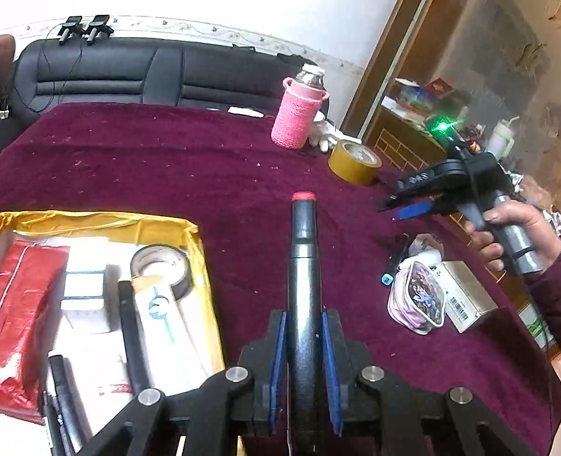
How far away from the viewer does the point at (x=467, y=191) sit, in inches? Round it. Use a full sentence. From the viewpoint of this photo, the point at (x=467, y=191) is 11 in away.
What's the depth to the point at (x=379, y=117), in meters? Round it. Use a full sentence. In camera coordinates, the point at (x=379, y=117) has a depth of 1.46 m.
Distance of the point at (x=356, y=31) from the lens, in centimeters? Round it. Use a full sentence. Relative to the camera, the point at (x=356, y=31) sits at a depth of 155 cm.
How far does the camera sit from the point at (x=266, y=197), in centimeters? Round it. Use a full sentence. In camera coordinates, the point at (x=266, y=197) has a depth of 42 cm.
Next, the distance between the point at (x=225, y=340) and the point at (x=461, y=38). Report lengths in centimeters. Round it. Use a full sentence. As the crow flies, the point at (x=225, y=340) to the point at (x=461, y=38) is 179 cm.
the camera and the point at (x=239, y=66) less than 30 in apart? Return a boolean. false
